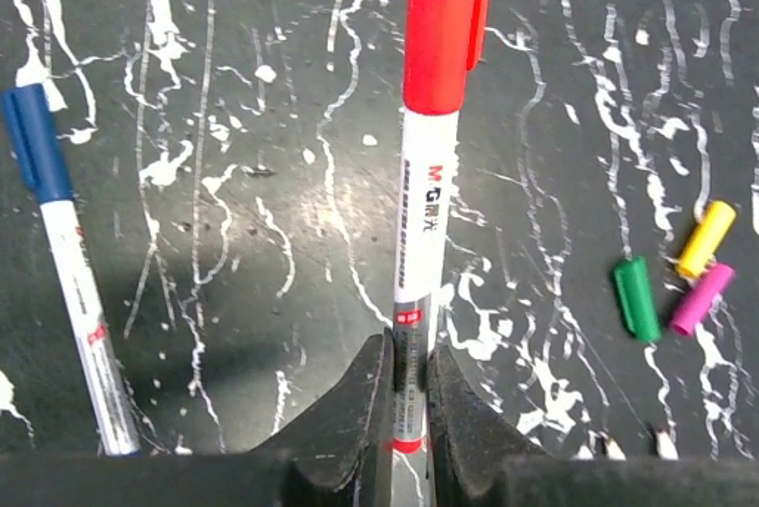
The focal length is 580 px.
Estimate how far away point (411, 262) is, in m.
0.121
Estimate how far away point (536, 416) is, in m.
0.274
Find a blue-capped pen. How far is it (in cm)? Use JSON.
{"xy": [73, 291], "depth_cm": 20.0}
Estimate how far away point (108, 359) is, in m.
0.205
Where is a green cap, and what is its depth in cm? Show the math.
Pixel: (635, 299)
Edge pixels: (626, 258), (646, 343)
Size in pixels = √((646 − 626)² + (343 − 258)²) = 87 px
Actual size ≈ 4.3 cm
Depth = focal length × actual size ÷ size in pixels = 580 × 4.3 ÷ 87 = 28.7 cm
